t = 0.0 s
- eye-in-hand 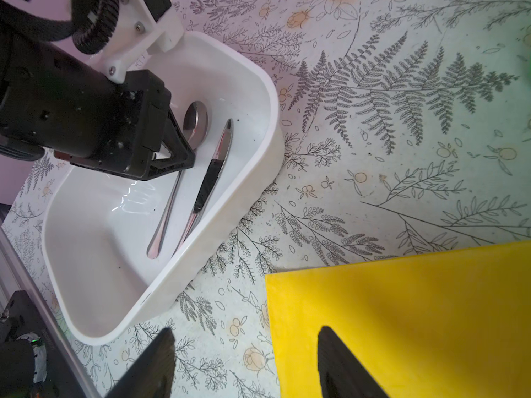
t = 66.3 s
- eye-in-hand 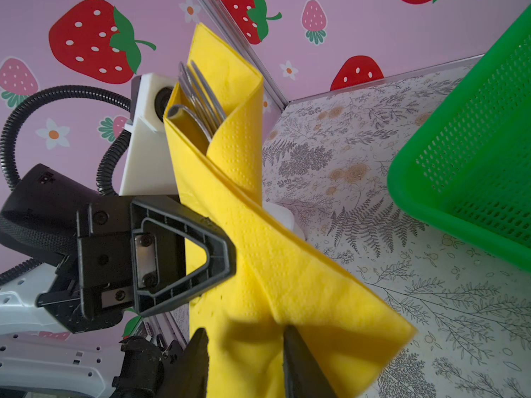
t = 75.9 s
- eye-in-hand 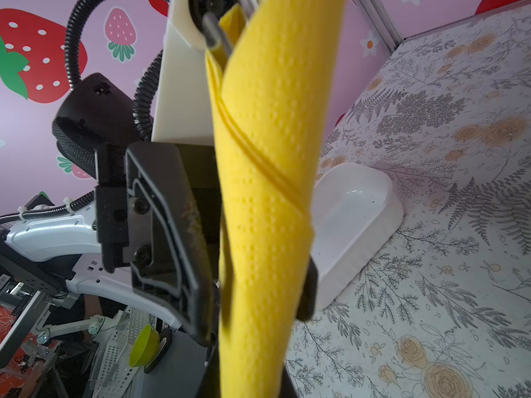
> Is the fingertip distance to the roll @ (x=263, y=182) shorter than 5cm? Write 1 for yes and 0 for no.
0
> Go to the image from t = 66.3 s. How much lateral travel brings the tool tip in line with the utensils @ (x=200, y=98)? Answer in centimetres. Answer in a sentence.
Measured sideways from the fingers, the position of the utensils @ (x=200, y=98) is 2.0cm left.
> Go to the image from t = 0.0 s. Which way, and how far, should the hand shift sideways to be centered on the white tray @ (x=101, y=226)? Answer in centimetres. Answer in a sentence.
The TCP must translate sideways to align with the white tray @ (x=101, y=226), by 17.0cm left.
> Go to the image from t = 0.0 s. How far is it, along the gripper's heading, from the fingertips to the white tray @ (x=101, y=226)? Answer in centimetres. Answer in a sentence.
The remaining forward travel before the fingers are even with the white tray @ (x=101, y=226) is 18.4cm.
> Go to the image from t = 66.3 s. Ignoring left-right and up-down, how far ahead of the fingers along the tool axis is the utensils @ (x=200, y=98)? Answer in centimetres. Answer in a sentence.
In the gripper's forward direction, the gap from the tips to the utensils @ (x=200, y=98) measures 6.1cm.
